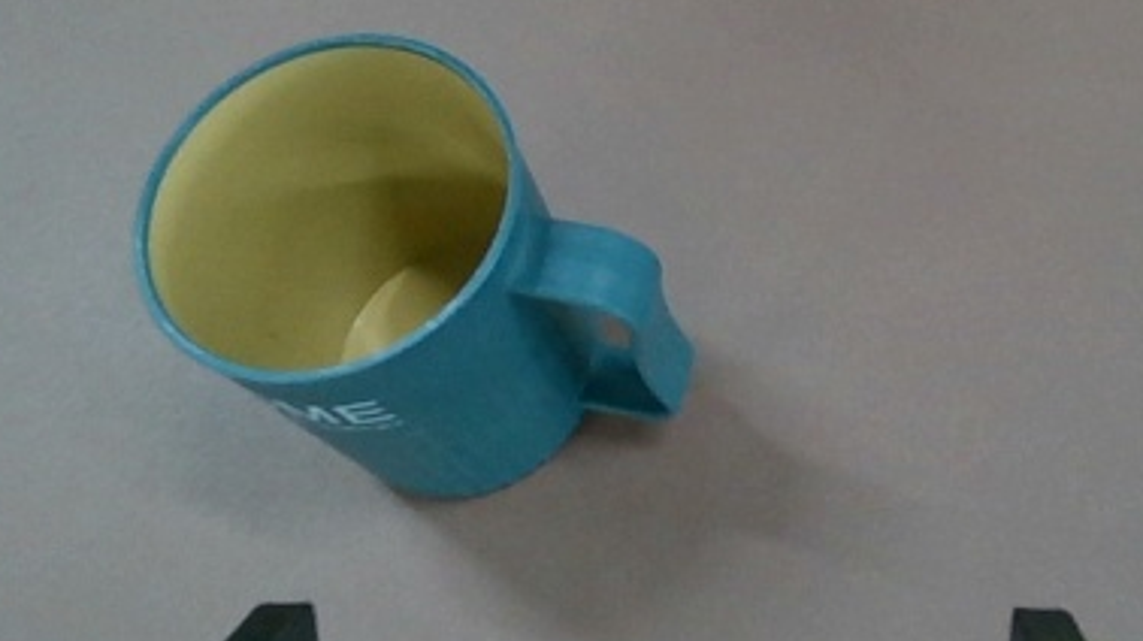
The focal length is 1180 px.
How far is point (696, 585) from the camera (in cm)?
29.1
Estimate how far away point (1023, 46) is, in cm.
35.5
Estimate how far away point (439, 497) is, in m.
0.308
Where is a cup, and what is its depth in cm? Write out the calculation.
Pixel: (355, 252)
Endpoints: (214, 95), (560, 446)
Span in the image = √((560 - 214)² + (446 - 95)²) = 493 px
Physical span ≈ 11.8 cm
Distance from the camera = focal length · physical span / span in the image = 1180 · 11.8 / 493 = 28.2 cm
